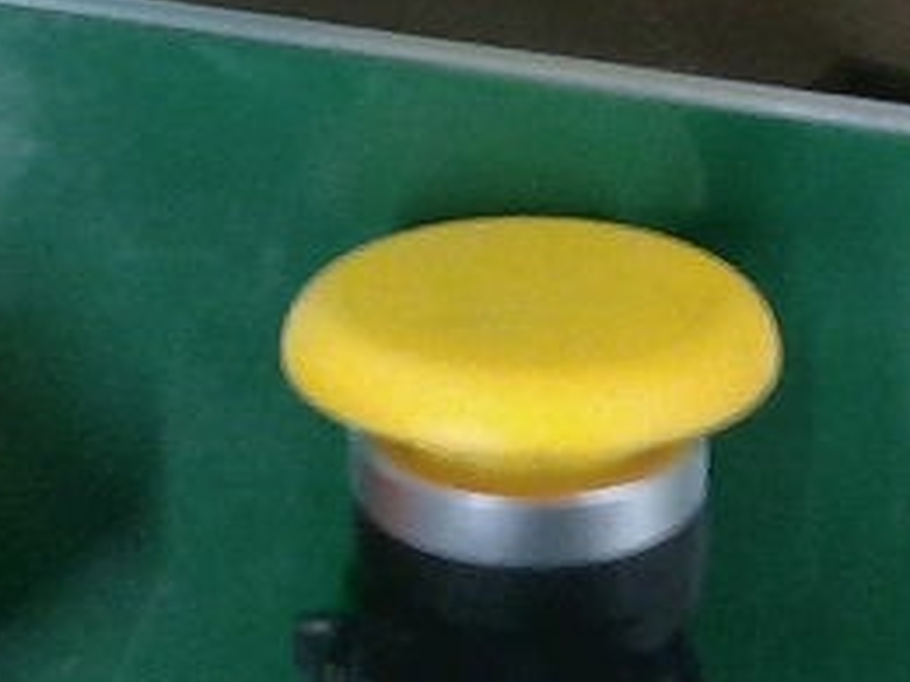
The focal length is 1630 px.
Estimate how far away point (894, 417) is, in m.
0.15
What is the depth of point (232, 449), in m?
0.15
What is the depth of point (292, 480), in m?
0.15
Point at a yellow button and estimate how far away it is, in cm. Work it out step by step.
Position in the image: (519, 354)
Endpoints: (285, 356), (778, 356)
Size in pixels = 778 - 285 = 493 px
Physical size ≈ 4.0 cm
Distance = focal length * physical size / size in pixels = 1630 * 4.0 / 493 = 13.2 cm
